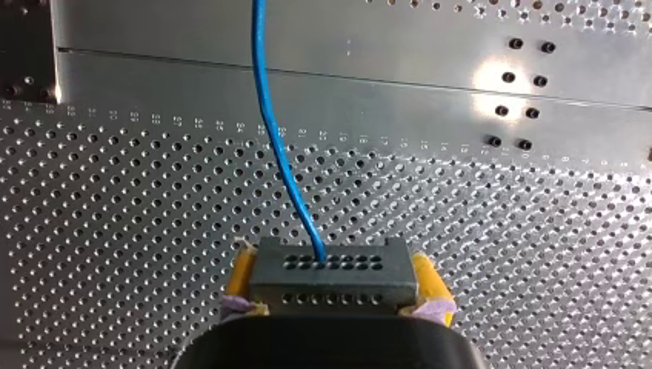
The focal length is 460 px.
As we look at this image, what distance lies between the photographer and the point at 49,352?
52.2cm

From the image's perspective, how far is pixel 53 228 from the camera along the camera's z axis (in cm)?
47.6

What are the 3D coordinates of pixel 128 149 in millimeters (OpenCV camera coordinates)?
(-194, -46, 452)

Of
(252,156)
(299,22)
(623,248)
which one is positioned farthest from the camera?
(623,248)

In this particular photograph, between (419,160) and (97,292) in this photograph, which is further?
(97,292)

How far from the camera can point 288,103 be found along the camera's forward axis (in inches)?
17.28

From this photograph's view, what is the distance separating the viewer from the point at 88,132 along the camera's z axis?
1.464 ft

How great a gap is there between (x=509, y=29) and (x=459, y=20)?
4.7 cm

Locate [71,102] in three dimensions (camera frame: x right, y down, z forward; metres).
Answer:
(-0.241, -0.089, 0.437)

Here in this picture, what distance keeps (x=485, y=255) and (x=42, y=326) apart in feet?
1.600

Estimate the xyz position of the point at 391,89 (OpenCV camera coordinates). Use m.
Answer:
(0.060, -0.101, 0.435)

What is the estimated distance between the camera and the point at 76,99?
436mm

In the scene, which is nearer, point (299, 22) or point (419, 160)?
point (299, 22)

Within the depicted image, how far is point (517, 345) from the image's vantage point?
0.524 metres

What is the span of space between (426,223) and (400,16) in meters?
0.203

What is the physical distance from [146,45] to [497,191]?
36.3 centimetres

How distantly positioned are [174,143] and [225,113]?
5.9 cm

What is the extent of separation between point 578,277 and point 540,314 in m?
0.057

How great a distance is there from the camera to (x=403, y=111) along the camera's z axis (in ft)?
1.450

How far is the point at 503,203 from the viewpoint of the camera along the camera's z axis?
1.550 feet

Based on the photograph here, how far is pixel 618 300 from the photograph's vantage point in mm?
507

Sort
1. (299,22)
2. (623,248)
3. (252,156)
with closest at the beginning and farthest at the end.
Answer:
(299,22), (252,156), (623,248)
